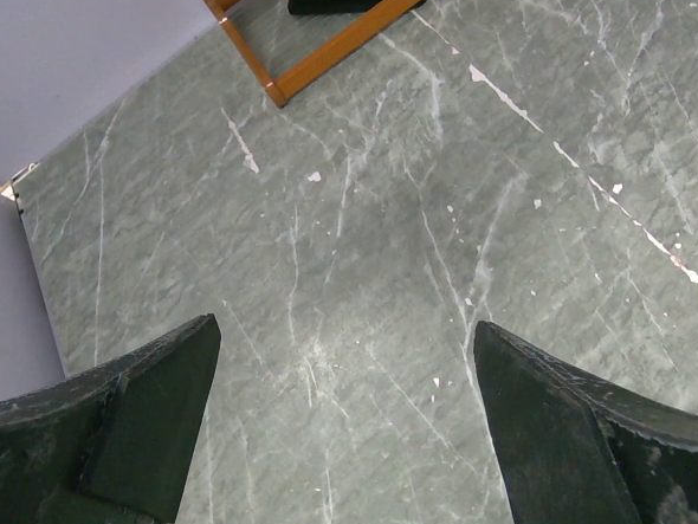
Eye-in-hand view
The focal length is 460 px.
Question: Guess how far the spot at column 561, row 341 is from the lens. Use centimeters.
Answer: 33.8 centimeters

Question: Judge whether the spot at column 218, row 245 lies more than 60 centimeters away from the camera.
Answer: no

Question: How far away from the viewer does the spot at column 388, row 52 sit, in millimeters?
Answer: 471 millimeters

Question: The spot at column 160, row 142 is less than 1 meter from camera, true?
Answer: yes

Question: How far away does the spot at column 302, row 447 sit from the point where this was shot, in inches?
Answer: 14.7 inches

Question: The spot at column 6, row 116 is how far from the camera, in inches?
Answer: 21.7 inches

